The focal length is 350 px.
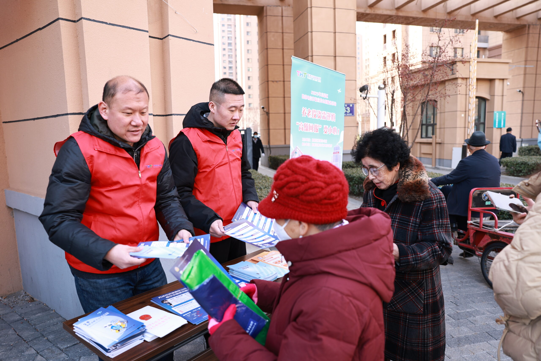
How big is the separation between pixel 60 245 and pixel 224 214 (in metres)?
1.21

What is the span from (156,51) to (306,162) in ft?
10.4

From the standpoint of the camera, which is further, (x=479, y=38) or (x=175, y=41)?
(x=479, y=38)

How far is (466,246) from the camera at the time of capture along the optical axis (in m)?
4.81

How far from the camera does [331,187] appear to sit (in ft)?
3.72

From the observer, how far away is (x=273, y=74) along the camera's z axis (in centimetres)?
1688

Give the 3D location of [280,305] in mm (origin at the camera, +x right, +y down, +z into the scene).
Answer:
(36, 437, 1210)

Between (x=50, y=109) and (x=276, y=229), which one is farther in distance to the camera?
(x=50, y=109)

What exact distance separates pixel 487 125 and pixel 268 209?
19551mm

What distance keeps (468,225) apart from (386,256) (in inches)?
161

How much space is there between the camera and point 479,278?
4594 mm

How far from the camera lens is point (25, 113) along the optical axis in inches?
136

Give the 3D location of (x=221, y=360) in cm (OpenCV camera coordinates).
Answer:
(-16, 59, 114)

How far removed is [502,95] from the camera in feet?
55.2

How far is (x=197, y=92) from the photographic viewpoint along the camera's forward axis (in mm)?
3957

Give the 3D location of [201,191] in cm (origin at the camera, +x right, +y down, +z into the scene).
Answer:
(-54, 9, 270)

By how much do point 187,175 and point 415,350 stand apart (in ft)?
6.15

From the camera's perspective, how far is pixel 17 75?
3488mm

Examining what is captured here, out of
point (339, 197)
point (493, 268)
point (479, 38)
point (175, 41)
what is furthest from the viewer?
point (479, 38)

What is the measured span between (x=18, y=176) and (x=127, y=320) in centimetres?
292

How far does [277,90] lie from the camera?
1700cm

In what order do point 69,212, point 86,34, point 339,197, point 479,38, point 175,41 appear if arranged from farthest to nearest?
point 479,38, point 175,41, point 86,34, point 69,212, point 339,197
